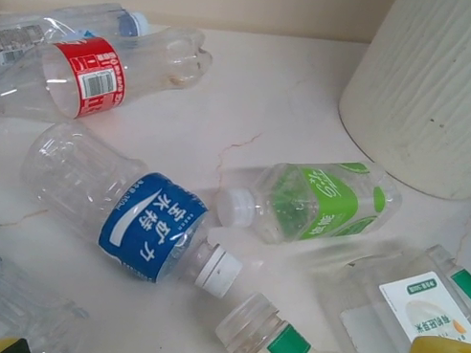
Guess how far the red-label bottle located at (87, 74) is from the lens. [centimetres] roughly 30.8 centimetres
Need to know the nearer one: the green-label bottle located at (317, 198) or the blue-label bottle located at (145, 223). the blue-label bottle
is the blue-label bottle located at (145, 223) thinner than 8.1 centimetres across yes
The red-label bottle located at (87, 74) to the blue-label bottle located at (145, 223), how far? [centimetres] roughly 15.6 centimetres
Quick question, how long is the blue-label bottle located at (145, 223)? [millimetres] roughly 160 millimetres
